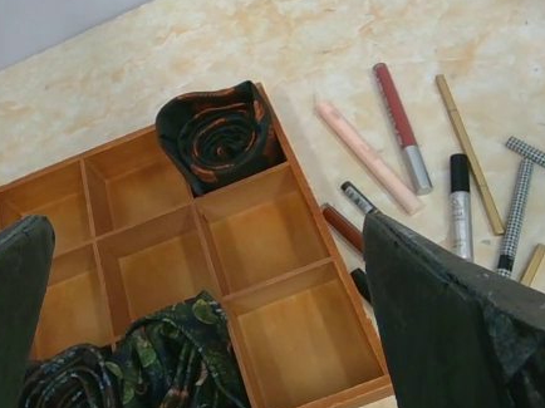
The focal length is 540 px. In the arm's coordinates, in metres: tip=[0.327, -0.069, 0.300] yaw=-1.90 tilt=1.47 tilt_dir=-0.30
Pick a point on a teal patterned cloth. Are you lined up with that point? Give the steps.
Teal patterned cloth: at (171, 362)
Where the gripper would land if lowered straight down: (315, 404)
Gap right in the image ≈ -0.082 m
Gap up in the image ≈ 0.018 m
Image right, in the arm's axes = (cos(yaw), sin(yaw)) = (cos(-1.90), sin(-1.90)) = (-0.323, -0.946)
Image up, in the arm's axes = (-sin(yaw), cos(yaw)) = (0.946, -0.323)
Move = gap right × image right + gap up × image up = -0.082 × (-0.323, -0.946) + 0.018 × (0.946, -0.323) = (0.044, 0.072) m
New position = tip + move = (0.327, -0.069) + (0.044, 0.072) = (0.371, 0.003) m
Length of the move = √(0.044² + 0.072²) = 0.084 m
Lined up (within 0.02 m)? 0.084 ≥ 0.02, so no
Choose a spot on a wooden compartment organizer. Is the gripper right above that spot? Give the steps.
Wooden compartment organizer: at (157, 245)
Where the gripper would land if lowered straight down: (315, 404)
Gap right in the image ≈ -0.119 m
Gap up in the image ≈ 0.131 m
Image right, in the arm's axes = (cos(yaw), sin(yaw)) = (cos(-1.90), sin(-1.90)) = (-0.323, -0.946)
Image up, in the arm's axes = (-sin(yaw), cos(yaw)) = (0.946, -0.323)
Move = gap right × image right + gap up × image up = -0.119 × (-0.323, -0.946) + 0.131 × (0.946, -0.323) = (0.162, 0.070) m
New position = tip + move = (0.327, -0.069) + (0.162, 0.070) = (0.489, 0.001) m
Length of the move = √(0.162² + 0.070²) = 0.176 m
Lined up (within 0.02 m)? 0.176 ≥ 0.02, so no
